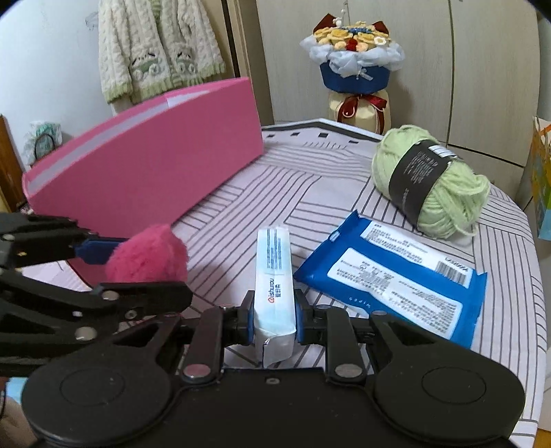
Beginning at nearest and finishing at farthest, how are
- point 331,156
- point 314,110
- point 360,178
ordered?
1. point 360,178
2. point 331,156
3. point 314,110

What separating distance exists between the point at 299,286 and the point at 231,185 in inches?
6.88

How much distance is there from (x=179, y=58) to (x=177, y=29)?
0.507ft

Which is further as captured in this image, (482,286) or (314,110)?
(314,110)

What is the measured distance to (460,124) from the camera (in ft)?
2.106

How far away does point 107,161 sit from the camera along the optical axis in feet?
0.569

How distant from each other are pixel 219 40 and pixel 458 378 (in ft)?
4.492

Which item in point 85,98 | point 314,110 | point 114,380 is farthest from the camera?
point 85,98

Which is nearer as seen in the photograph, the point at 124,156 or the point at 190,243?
the point at 124,156

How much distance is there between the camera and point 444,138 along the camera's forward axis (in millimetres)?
709

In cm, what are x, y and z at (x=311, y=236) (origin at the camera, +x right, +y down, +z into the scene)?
(3.4, -0.2, 22.1)

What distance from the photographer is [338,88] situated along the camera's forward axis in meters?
0.596

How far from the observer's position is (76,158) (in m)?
0.290

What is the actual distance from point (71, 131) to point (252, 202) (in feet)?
5.001

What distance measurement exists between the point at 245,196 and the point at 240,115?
0.106m

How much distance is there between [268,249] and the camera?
14.6 centimetres

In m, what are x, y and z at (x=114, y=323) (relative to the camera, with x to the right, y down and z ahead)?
(-0.066, 0.035, 0.089)

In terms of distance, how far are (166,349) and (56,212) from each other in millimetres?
165

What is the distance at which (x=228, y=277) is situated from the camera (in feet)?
0.659

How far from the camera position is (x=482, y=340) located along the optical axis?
123mm

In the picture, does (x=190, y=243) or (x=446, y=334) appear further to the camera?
(x=190, y=243)

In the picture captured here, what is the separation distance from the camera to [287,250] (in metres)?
0.146

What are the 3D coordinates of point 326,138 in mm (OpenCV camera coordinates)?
(89, -167, 393)
